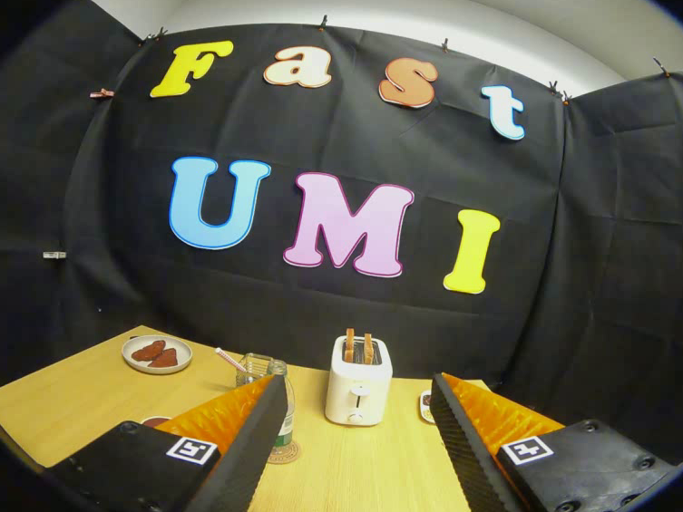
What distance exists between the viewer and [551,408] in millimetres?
680

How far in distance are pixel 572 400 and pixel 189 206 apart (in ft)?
4.600

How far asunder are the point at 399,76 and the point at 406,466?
1.205 metres

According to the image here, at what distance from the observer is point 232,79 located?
0.799 metres

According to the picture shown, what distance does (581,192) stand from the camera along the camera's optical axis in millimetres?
754

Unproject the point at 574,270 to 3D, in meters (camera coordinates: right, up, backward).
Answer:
(0.765, -0.053, -0.759)

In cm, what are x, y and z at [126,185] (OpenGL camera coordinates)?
(-75.7, 28.2, -81.0)

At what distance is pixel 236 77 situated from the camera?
799 mm

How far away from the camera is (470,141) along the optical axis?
0.828 meters

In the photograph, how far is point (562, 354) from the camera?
72.2 centimetres

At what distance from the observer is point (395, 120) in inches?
32.23

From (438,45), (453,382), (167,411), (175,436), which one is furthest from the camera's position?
(438,45)

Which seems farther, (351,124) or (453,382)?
(351,124)

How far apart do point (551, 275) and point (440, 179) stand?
533mm

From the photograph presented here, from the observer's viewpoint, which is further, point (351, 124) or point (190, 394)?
point (351, 124)

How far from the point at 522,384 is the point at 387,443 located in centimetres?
68.1

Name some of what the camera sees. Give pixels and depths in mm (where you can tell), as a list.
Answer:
- clear bottle [287, 410]
- wooden table [356, 492]
- round brown coaster [285, 452]: 397 mm
- white toaster [358, 385]: 501 mm
- glass cup [257, 368]

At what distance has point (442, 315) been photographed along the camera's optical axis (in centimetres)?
84.7
